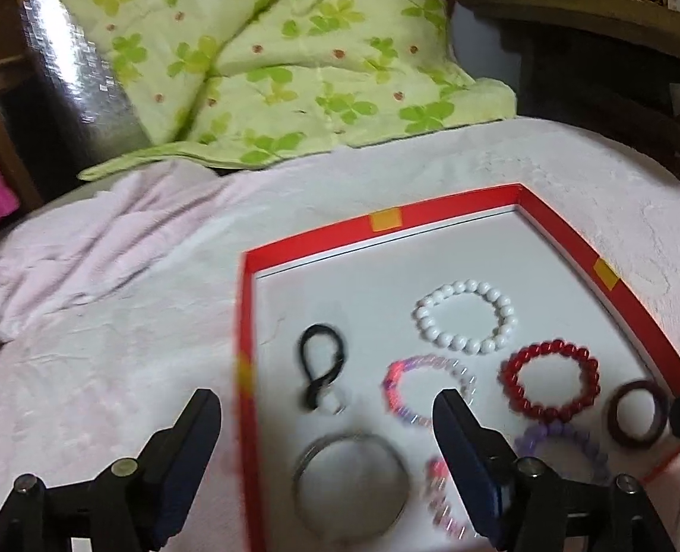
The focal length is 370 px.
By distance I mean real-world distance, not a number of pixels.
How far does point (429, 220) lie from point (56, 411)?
0.389m

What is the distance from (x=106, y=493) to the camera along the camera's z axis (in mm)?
56

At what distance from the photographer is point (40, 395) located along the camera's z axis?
0.265m

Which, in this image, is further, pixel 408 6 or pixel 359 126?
pixel 408 6

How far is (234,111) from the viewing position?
0.645m

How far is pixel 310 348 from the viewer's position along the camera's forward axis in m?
0.246

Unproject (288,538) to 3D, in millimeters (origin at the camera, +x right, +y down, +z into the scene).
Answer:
(-25, 135, 151)

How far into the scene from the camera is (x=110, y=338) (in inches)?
12.09

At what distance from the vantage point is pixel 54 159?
0.691m

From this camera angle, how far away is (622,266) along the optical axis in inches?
9.94

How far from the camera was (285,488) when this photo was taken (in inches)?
6.82

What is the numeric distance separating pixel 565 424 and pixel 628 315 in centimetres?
9.9

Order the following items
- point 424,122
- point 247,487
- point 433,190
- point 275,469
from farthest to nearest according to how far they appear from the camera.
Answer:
point 424,122
point 433,190
point 275,469
point 247,487

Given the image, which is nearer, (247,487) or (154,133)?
(247,487)

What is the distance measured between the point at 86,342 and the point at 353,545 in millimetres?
331

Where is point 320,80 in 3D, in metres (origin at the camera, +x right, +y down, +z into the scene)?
(-0.033, -0.376, 0.628)

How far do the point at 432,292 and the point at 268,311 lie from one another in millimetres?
127
